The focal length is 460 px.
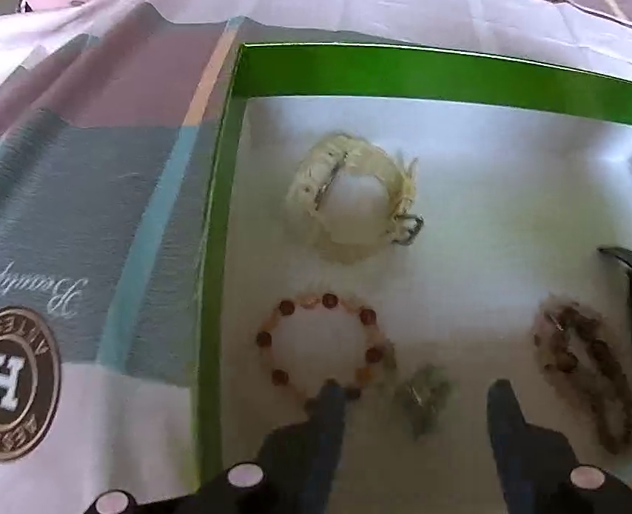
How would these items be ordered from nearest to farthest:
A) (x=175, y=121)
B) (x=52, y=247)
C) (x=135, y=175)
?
(x=52, y=247) < (x=135, y=175) < (x=175, y=121)

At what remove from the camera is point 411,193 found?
22.4 centimetres

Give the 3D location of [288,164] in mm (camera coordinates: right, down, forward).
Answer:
(-16, -52, 255)

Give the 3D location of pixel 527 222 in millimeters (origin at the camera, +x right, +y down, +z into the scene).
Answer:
(120, -21, 240)

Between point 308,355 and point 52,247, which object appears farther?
point 52,247

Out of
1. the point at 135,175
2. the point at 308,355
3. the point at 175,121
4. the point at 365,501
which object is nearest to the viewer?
the point at 365,501

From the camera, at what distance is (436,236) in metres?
0.235

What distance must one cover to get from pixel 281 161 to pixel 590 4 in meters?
0.434

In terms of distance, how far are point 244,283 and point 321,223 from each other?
0.051 metres

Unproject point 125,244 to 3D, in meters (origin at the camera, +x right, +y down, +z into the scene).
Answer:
(-0.104, -0.007, 0.233)

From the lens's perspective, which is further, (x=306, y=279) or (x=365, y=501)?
(x=306, y=279)

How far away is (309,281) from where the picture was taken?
0.222 meters

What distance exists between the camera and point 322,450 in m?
0.091

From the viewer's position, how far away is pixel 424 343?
0.677 ft

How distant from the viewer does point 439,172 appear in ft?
0.841

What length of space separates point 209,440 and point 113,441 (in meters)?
0.082

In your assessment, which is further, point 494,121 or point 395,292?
point 494,121

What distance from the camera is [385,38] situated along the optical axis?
1.080 ft

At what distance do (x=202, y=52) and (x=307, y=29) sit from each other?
0.279 feet

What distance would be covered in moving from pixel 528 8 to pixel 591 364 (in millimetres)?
365

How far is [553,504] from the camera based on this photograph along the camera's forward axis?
0.213 ft

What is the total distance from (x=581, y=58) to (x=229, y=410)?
1.309 ft

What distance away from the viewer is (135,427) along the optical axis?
0.612 feet
